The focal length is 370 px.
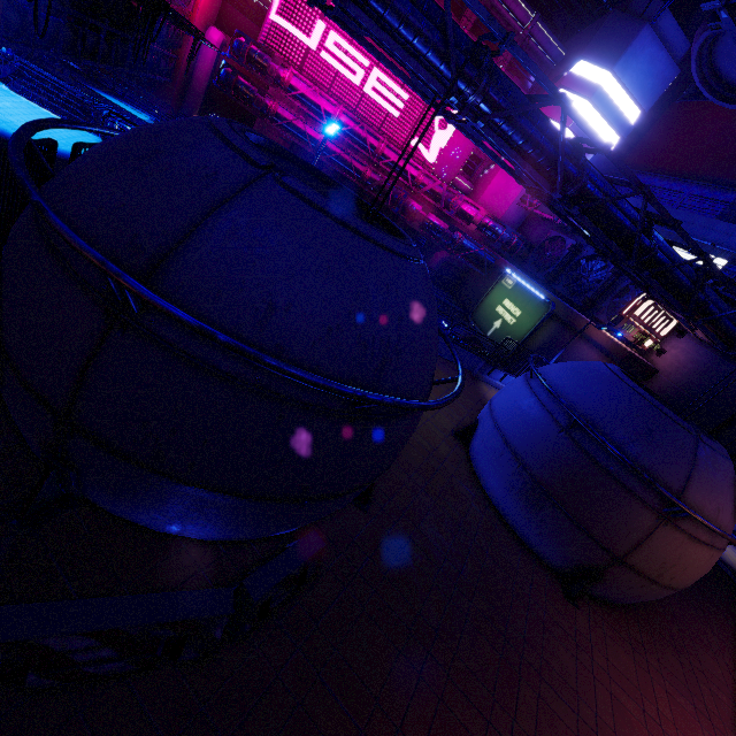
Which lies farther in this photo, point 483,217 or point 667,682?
point 483,217

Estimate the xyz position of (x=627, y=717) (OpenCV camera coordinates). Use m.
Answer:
(5.50, 7.41, 7.81)

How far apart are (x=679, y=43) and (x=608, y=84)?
260 inches

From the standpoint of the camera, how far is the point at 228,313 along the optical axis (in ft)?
13.2

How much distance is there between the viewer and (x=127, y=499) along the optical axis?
15.6 feet

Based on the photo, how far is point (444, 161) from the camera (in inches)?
1537

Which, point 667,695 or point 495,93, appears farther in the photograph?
point 495,93

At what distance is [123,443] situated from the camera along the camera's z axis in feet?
13.9

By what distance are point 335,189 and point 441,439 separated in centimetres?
864

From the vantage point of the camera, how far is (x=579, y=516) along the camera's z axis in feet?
31.3

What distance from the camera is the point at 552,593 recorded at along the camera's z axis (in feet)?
31.6

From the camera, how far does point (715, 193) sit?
29.2 meters

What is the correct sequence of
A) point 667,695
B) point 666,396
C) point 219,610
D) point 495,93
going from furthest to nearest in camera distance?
point 666,396, point 495,93, point 667,695, point 219,610

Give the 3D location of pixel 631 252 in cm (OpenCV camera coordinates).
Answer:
(1101, -482, 1535)

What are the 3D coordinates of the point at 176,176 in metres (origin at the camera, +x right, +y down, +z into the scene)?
(-2.21, -2.21, 4.25)

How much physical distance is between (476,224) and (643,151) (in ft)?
64.3

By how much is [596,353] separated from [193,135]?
84.7 ft

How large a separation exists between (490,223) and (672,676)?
3318 cm

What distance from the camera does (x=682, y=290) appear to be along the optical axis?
16.6m

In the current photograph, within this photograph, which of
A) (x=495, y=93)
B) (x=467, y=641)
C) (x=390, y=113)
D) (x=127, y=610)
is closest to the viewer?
(x=127, y=610)

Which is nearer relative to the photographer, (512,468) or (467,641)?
(467,641)

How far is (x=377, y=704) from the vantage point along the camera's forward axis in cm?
539

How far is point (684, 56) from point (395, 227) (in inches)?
2057
